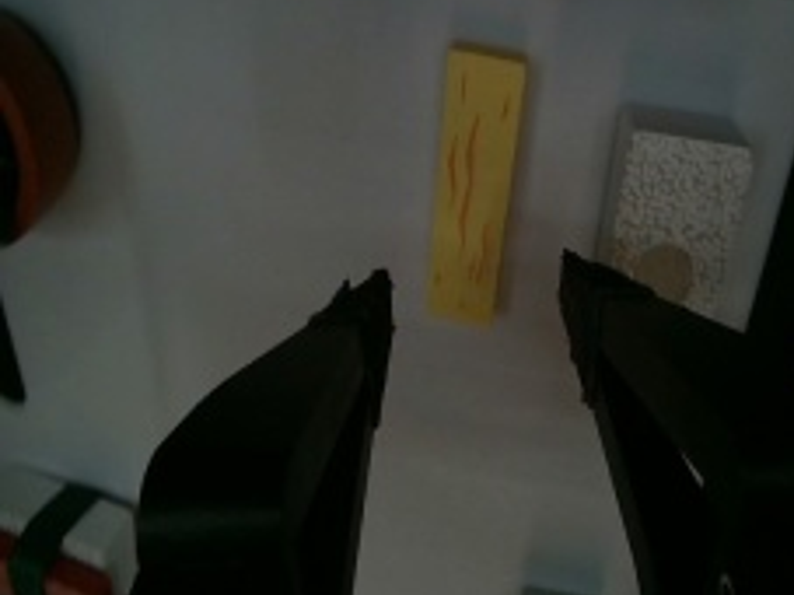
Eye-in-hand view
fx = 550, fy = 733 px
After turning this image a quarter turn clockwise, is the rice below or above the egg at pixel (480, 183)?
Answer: below
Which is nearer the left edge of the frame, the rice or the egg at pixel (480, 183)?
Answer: the egg
